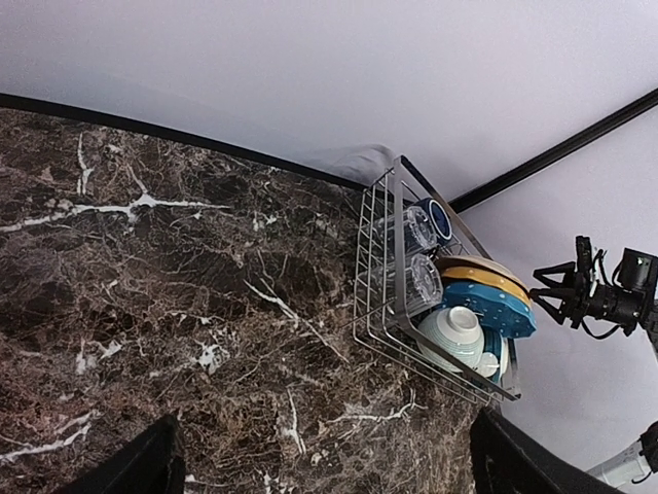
The surface at (538, 179) vs the surface at (379, 20), which is nearer the lens?
Answer:
the surface at (379, 20)
Find the depth of the surface at (115, 81). I need it in m.
Answer:
0.299 meters
Measure the surface at (267, 74) to the surface at (115, 81), straight line. I need it in m.
Answer:
0.169 meters
In this image, is the surface at (50, 380) over 0.3 meters away from the camera? Write 1 for yes and 0 for no.
Answer:
0
Give the range difference of the surface at (435, 289) relative to the surface at (172, 389). I need it in m.
Answer:
0.160 meters
camera to the surface at (267, 74) distance pls
I need it in m.
Answer:
0.363 meters
